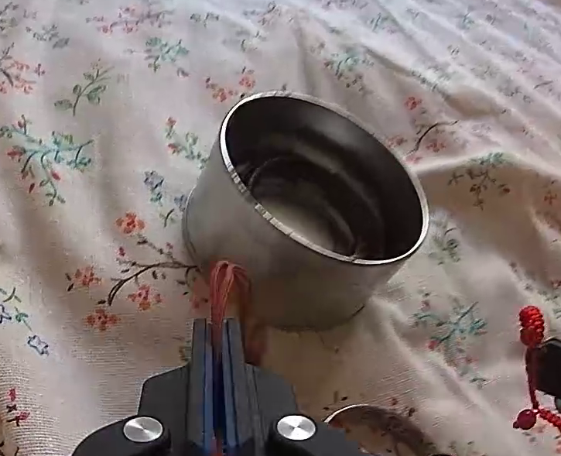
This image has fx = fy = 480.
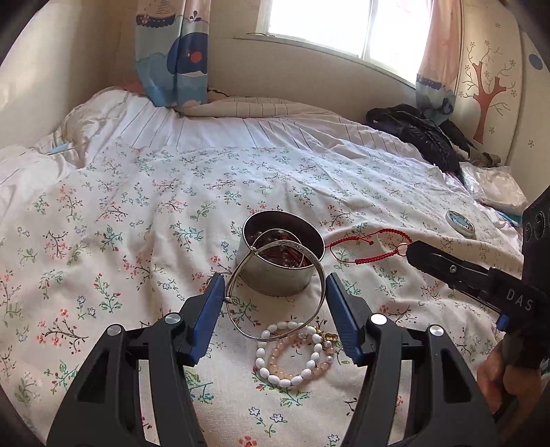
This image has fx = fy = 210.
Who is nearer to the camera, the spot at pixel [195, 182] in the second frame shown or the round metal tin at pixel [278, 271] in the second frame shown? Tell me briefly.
Going with the round metal tin at pixel [278, 271] in the second frame shown.

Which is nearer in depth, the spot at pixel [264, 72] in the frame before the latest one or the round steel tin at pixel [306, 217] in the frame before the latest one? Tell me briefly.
the round steel tin at pixel [306, 217] in the frame before the latest one

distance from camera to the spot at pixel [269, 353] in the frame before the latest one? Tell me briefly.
Approximately 189 millimeters.

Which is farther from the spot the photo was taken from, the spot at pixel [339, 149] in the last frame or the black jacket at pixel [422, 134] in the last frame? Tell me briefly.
The black jacket at pixel [422, 134] in the last frame sits farther back.

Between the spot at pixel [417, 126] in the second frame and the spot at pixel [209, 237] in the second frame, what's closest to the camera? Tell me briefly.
Going with the spot at pixel [209, 237] in the second frame.

